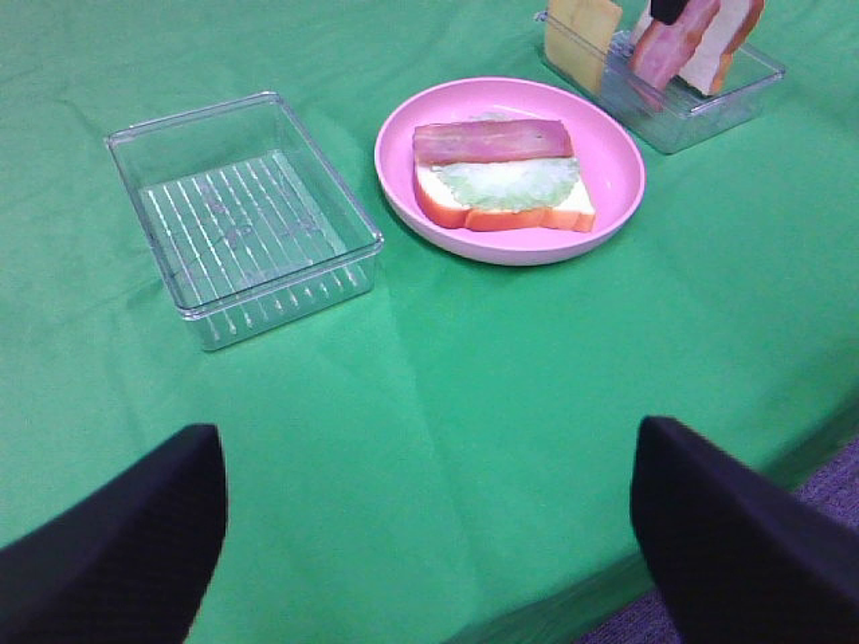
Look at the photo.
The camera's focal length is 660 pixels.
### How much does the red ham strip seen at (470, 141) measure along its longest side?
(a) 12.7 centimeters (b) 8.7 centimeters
a

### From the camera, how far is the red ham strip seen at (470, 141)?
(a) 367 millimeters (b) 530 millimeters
b

